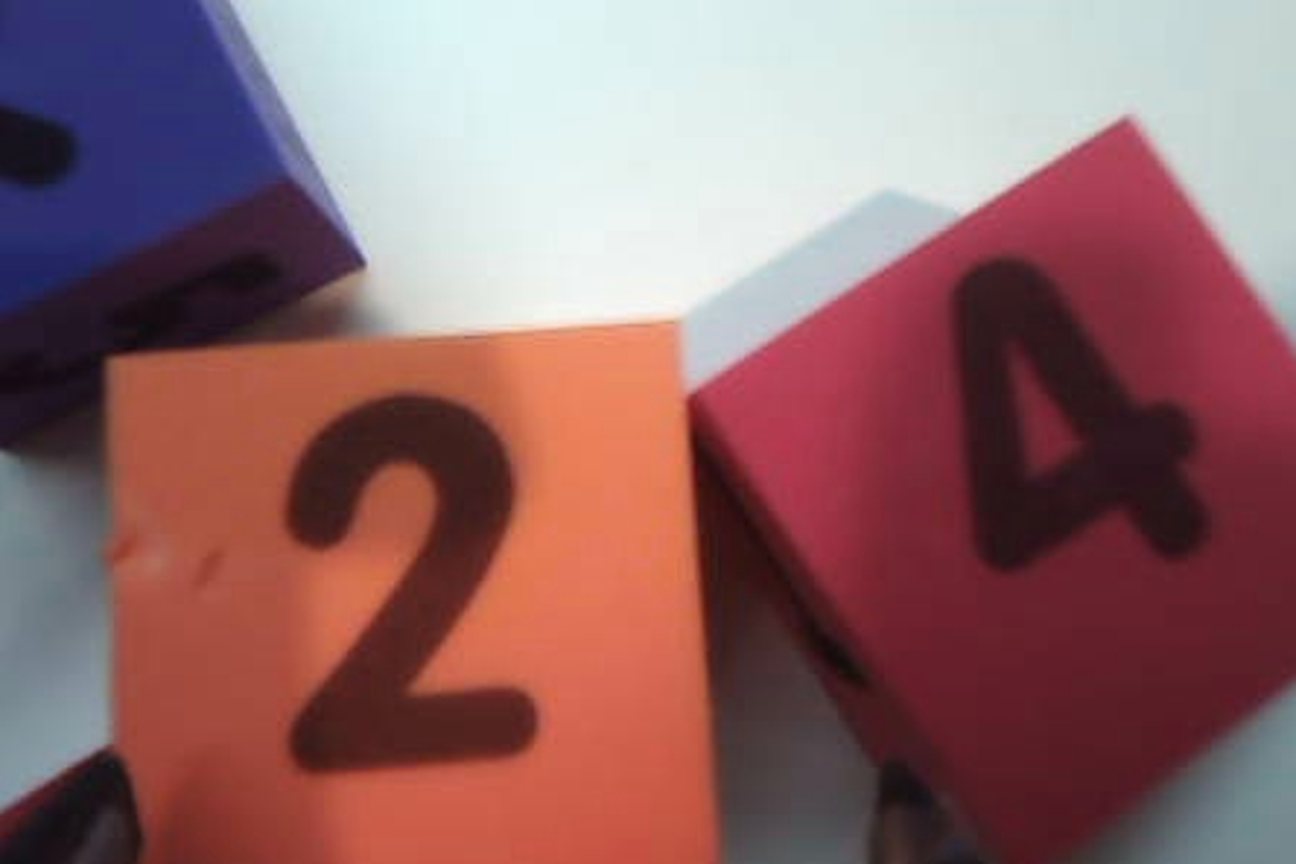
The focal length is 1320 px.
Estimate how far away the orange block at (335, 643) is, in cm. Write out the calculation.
Physical size ~ 5.0 cm
Opposite edges: (115, 659), (698, 619)
Size in pixels = sqrt((698 - 115)**2 + (659 - 619)**2) = 584 px
Distance from the camera = focal length * physical size / size in pixels = 1320 * 5.0 / 584 = 11.3 cm
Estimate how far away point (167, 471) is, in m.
0.116
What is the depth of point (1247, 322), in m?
0.124
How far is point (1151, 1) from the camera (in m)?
0.182
